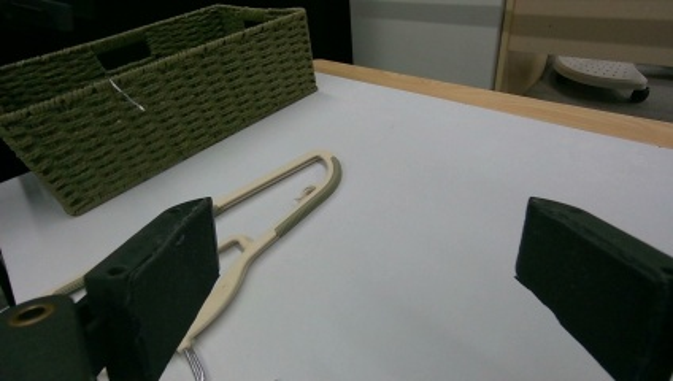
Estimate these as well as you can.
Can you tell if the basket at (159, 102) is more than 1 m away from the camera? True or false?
false
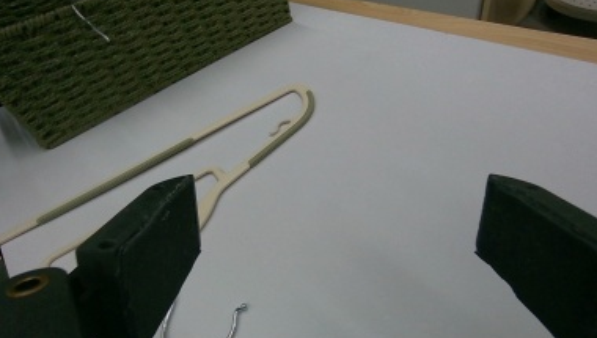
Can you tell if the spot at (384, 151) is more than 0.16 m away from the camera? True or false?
true
